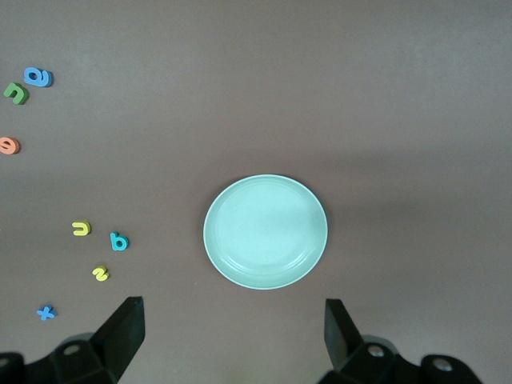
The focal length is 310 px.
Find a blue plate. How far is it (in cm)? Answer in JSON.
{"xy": [266, 232], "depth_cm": 51.7}
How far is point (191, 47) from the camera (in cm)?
43.9
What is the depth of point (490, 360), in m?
0.61
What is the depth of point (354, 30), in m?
0.44
